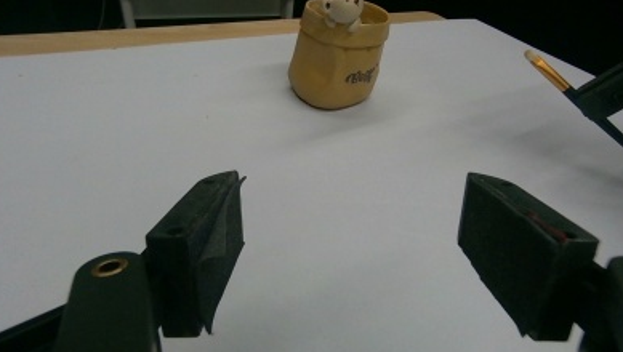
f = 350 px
Operator: How far does the camera sit from the point at (583, 93)? Roughly is fine. Write numbers in words.
Robot: twenty-six centimetres
Operator: depth from camera for the point at (273, 100)
Roughly is fine. Write numbers in words.
Robot: thirty-two centimetres
Operator: Where in the image can you see the cup?
Robot: (338, 63)
